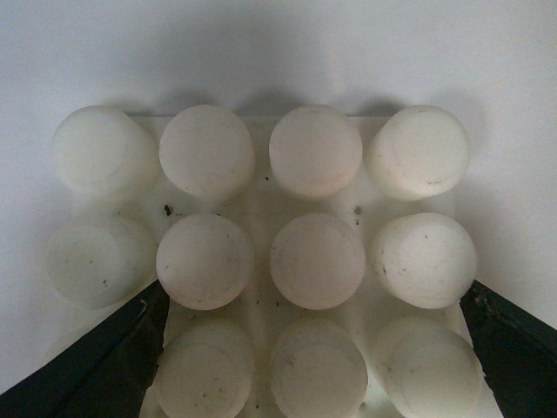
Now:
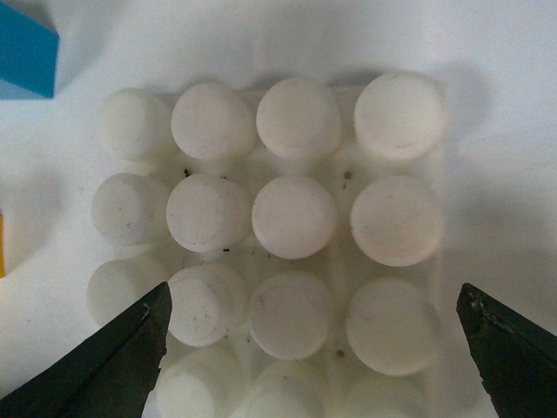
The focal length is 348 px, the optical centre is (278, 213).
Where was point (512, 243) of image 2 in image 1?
out of view
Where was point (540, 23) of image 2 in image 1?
out of view
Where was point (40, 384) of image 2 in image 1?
on the gripper
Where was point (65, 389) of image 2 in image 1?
on the gripper
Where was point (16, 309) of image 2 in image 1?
out of view
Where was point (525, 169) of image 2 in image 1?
out of view
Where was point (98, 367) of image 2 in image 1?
on the gripper
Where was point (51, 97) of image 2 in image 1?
out of view
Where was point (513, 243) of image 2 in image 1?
out of view
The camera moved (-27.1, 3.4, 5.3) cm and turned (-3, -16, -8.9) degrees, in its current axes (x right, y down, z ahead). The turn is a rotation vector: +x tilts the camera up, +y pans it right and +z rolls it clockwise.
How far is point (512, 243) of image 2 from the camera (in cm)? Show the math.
Match in image 1: out of view, so can't triangulate
Depth ≈ 12.3 cm
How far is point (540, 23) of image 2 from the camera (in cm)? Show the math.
Match in image 1: out of view, so can't triangulate
Depth ≈ 12.5 cm
